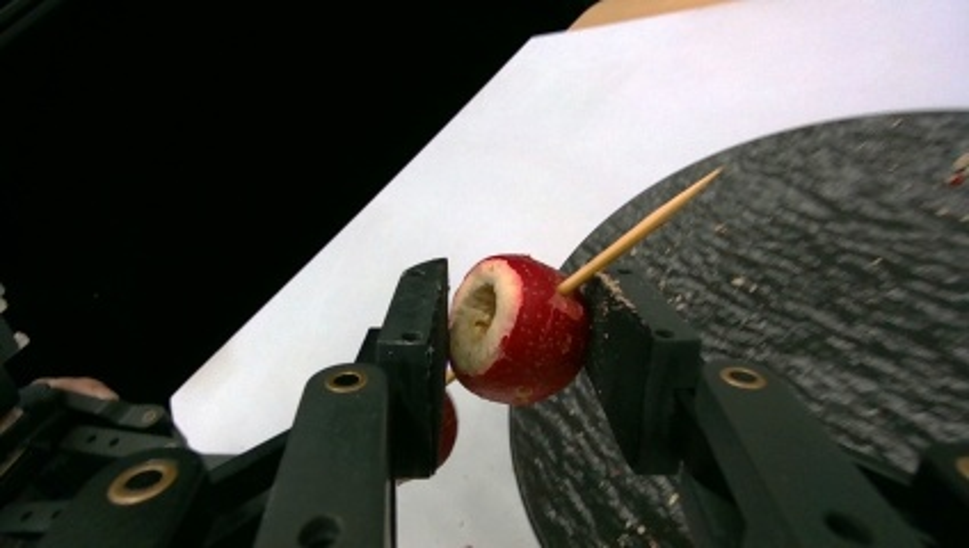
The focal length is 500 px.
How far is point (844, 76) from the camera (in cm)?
24.4
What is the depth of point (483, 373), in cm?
9.1
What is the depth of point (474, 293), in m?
0.10
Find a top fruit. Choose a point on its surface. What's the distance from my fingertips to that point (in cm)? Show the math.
Where the fingertips would meet: at (522, 302), depth ~ 11.2 cm
Top fruit: at (515, 336), depth ~ 8.9 cm
Forward = object depth - fingertip depth = 8.9 - 11.2 = -2.3 cm
Right of the fingertips ~ -0.3 cm
Down from the fingertips ~ 0.5 cm
Straight-line distance = sqrt(forward**2 + right**2 + down**2) = sqrt((-2.3)**2 + (-0.3)**2 + 0.5**2) = 2.4 cm
